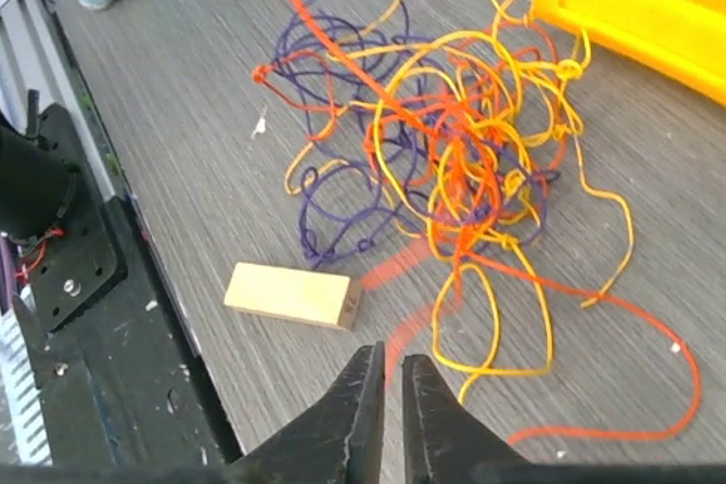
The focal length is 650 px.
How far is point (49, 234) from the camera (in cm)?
43.6
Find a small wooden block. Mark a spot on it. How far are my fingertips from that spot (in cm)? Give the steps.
Where the fingertips would meet: at (390, 364), depth ≈ 14.9 cm
Small wooden block: at (310, 297), depth ≈ 32.2 cm
Ahead = object depth - fingertip depth = 32.2 - 14.9 = 17.3 cm
Right of the fingertips ≈ -4.4 cm
Down from the fingertips ≈ -1.4 cm
Distance = √(ahead² + right² + down²) = √(17.3² + (-4.4)² + (-1.4)²) = 17.9 cm
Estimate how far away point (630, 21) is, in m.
0.270
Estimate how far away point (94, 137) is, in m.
0.482
